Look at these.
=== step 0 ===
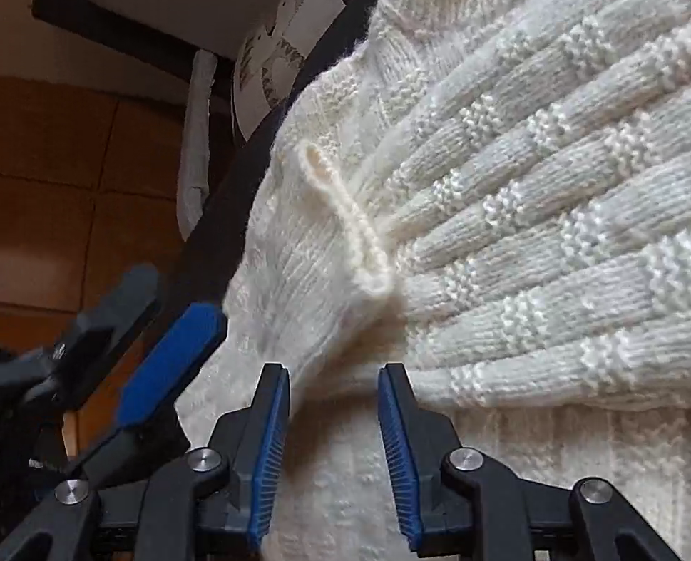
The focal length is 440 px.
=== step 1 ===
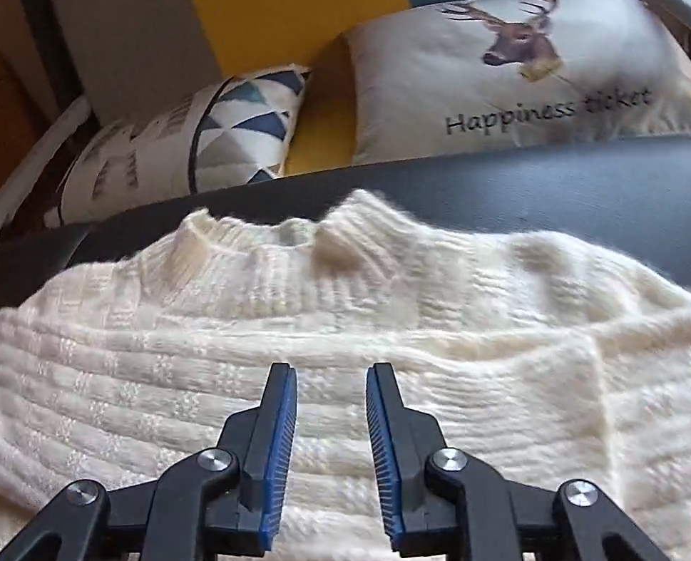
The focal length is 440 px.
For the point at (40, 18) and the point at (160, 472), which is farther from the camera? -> The point at (40, 18)
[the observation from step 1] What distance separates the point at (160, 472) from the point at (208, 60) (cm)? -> About 79.8 centimetres
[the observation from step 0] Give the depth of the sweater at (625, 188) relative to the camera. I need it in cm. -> About 7.5 centimetres
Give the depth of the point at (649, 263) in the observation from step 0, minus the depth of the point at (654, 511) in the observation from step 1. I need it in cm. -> -3.6 centimetres
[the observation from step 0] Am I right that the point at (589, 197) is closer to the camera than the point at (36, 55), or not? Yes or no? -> Yes
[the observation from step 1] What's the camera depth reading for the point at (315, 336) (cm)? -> About 20.1 centimetres
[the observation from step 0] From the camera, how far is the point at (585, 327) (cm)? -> About 8.1 centimetres
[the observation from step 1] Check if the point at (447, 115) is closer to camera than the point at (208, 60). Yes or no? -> Yes
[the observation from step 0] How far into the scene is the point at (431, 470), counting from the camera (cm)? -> About 7.9 centimetres
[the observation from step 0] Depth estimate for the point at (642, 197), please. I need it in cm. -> About 7.2 centimetres
